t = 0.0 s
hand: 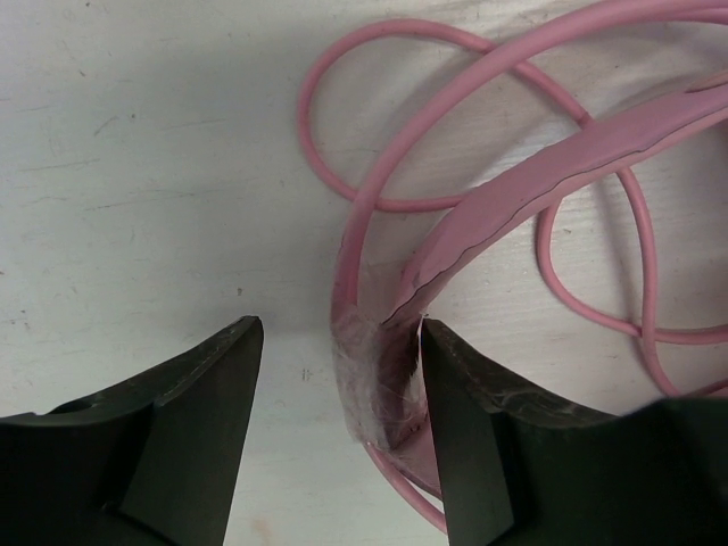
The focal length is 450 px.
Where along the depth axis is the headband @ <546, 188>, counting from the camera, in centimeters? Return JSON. {"result_cm": 10.1}
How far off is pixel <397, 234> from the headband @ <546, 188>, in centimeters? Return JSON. {"result_cm": 6.5}
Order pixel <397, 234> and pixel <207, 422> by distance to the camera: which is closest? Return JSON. {"result": "pixel <207, 422>"}
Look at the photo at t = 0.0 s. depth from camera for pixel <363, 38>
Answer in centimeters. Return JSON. {"result_cm": 13.2}
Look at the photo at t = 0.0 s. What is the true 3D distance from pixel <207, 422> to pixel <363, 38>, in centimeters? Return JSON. {"result_cm": 11.4}
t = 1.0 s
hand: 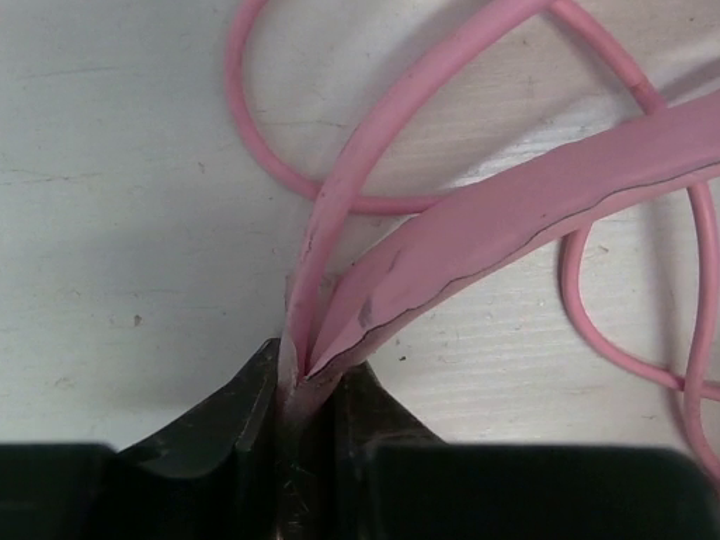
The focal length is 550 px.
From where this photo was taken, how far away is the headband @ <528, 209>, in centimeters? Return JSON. {"result_cm": 10.2}
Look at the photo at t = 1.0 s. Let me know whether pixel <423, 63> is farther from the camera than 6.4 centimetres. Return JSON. {"result": true}
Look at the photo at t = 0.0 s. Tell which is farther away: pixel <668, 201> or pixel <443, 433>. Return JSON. {"result": "pixel <668, 201>"}
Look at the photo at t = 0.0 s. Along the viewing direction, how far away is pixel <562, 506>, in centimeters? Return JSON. {"result_cm": 5.3}
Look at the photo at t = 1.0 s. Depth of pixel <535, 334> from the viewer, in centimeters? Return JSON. {"result_cm": 15.0}
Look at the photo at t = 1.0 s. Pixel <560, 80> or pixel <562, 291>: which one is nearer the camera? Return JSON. {"result": "pixel <560, 80>"}
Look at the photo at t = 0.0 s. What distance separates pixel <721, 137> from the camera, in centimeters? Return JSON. {"result_cm": 14.1}
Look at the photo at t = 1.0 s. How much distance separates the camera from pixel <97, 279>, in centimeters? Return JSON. {"result_cm": 13.7}
